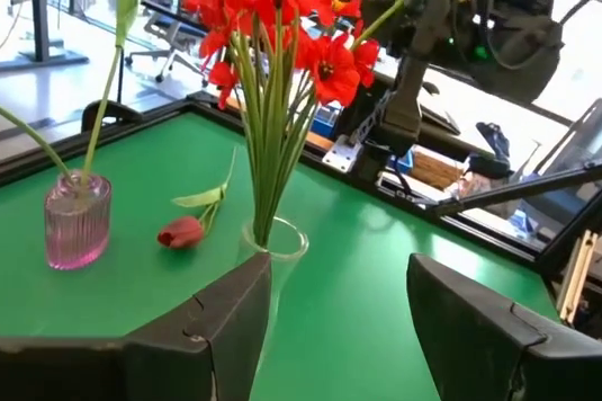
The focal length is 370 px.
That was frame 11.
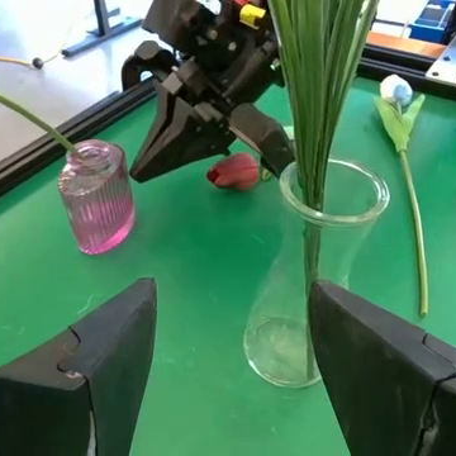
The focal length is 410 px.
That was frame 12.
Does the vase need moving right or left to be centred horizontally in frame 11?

right

